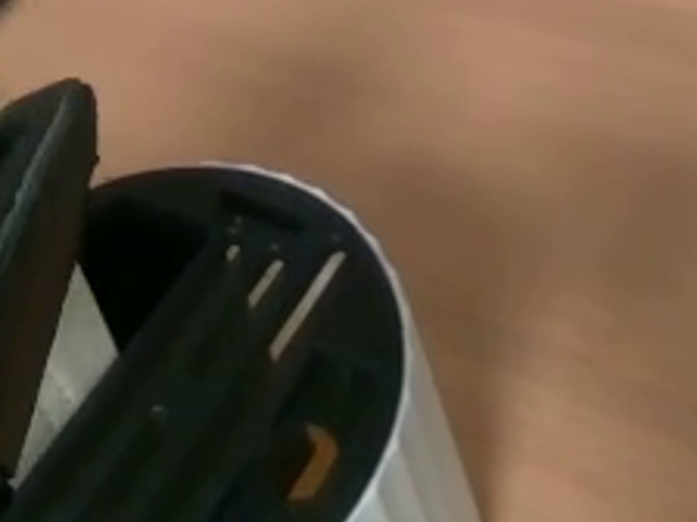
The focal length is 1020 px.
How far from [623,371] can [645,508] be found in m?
0.07

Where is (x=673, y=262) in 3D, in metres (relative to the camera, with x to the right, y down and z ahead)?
(0.168, 0.001, 0.520)

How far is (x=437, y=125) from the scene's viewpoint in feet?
2.00

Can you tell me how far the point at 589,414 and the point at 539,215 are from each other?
0.396ft

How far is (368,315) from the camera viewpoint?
0.947ft

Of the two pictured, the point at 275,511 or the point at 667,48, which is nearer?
the point at 275,511

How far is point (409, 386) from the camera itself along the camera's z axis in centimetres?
27.7

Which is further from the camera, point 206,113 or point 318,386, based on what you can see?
point 206,113

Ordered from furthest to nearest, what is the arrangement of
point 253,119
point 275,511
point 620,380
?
point 253,119, point 620,380, point 275,511

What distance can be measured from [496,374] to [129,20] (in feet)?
1.28

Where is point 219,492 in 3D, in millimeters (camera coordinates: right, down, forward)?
(-32, 58, 269)

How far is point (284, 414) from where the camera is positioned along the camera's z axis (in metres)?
0.28

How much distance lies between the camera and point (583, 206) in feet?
1.80

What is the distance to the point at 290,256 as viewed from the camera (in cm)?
30.1

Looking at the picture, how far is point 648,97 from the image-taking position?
585mm

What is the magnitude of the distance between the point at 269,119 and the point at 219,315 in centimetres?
35.8

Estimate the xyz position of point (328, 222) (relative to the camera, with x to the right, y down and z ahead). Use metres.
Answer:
(-0.006, -0.012, 0.304)

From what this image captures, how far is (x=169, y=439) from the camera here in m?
0.28

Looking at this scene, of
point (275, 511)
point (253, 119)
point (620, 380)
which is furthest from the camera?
point (253, 119)

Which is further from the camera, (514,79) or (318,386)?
(514,79)

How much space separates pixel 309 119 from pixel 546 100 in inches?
5.75

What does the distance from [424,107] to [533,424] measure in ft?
0.73

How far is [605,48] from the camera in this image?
61.0cm
